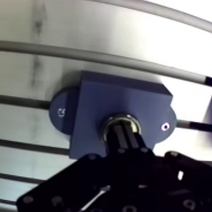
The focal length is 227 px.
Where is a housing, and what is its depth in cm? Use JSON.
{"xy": [120, 106], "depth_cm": 17.5}
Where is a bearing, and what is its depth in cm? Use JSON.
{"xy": [121, 119], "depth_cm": 17.4}
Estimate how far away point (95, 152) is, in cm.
19.5
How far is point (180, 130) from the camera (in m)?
0.218
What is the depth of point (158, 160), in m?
0.123
